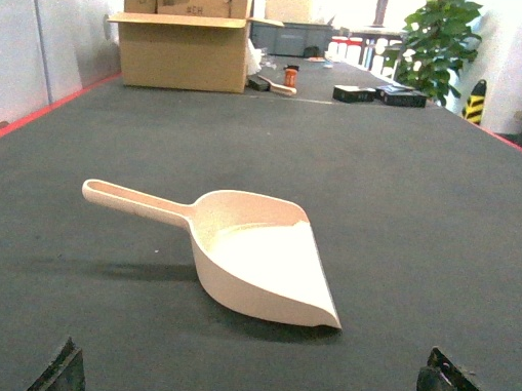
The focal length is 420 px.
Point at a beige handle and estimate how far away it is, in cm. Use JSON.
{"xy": [104, 193], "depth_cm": 45.1}
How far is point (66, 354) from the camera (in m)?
0.09
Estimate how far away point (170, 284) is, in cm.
46.9
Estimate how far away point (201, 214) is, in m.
0.51
